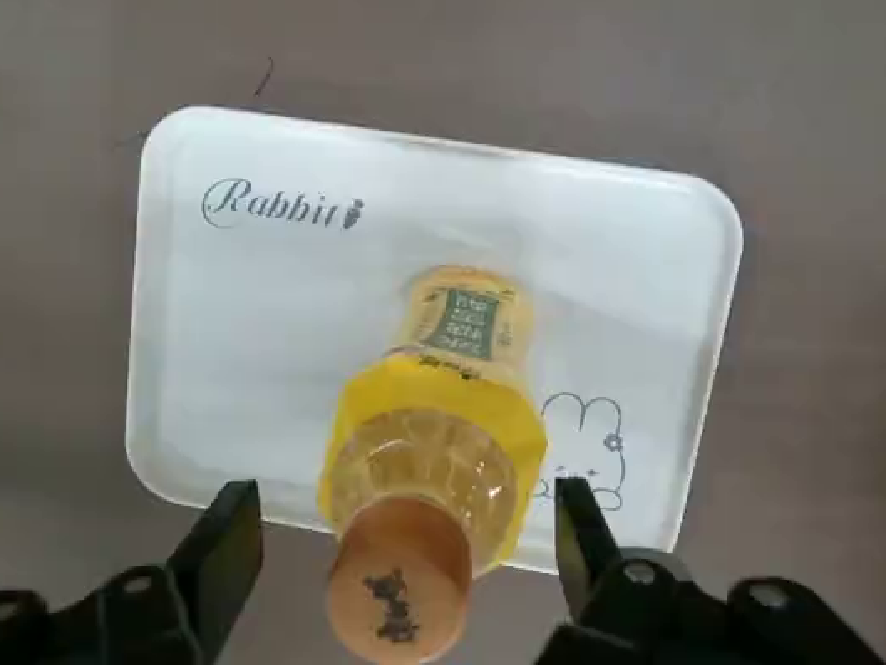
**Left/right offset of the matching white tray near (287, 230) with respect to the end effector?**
Maybe 7.7 cm left.

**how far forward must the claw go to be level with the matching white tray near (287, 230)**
Close to 19.4 cm.

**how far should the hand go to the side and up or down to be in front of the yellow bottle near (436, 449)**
Correction is 0.6 cm right and 0.9 cm up.

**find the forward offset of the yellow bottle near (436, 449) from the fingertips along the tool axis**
Close to 0.6 cm.

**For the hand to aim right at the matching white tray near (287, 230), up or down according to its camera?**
The answer is up.

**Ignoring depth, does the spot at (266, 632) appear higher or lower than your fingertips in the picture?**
The spot at (266, 632) is lower in the picture.

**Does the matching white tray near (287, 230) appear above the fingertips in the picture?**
Yes.

